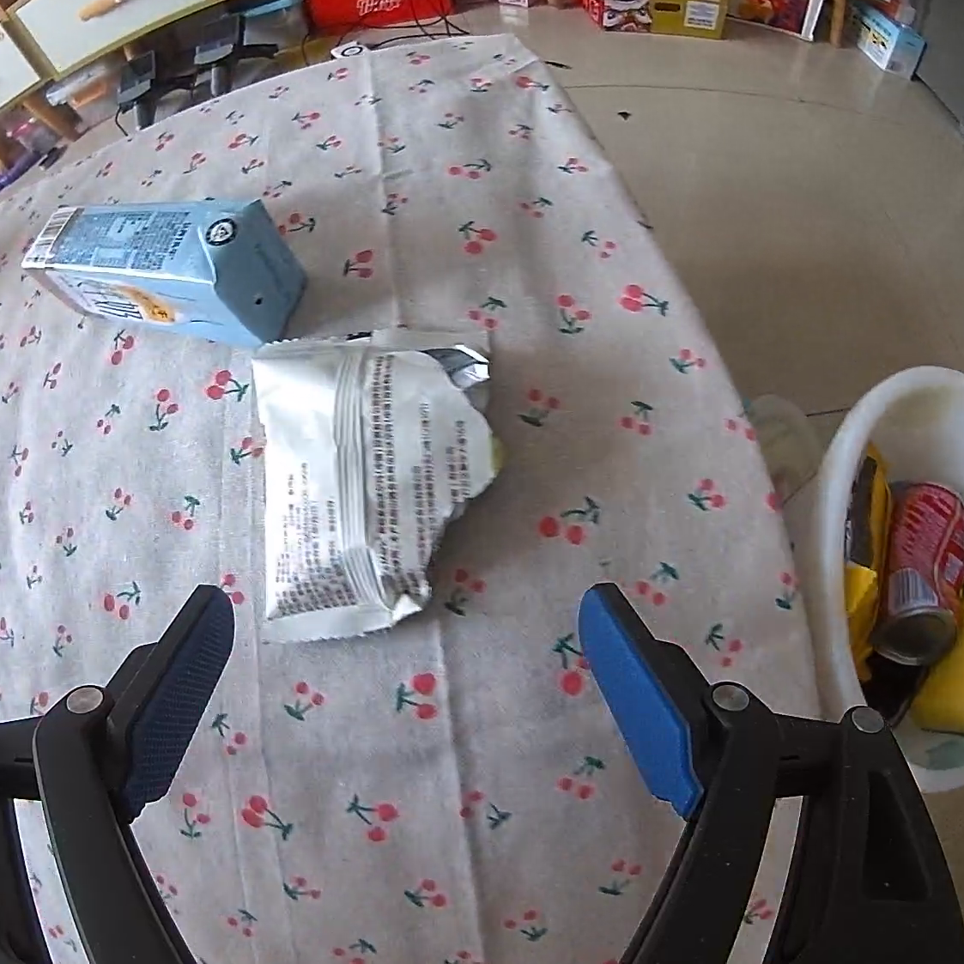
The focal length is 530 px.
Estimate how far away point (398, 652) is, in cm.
14.5
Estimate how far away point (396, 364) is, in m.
0.154
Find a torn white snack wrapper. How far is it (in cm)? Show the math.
Location: (378, 434)
Opposite edges: (266, 487), (492, 479)
Apparent span = √((492 − 266)² + (487 − 479)²) = 226 px
Real span ≈ 6.7 cm
Depth = focal length × real span ÷ apparent span = 530 × 6.7 ÷ 226 = 15.7 cm
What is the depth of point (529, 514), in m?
0.152
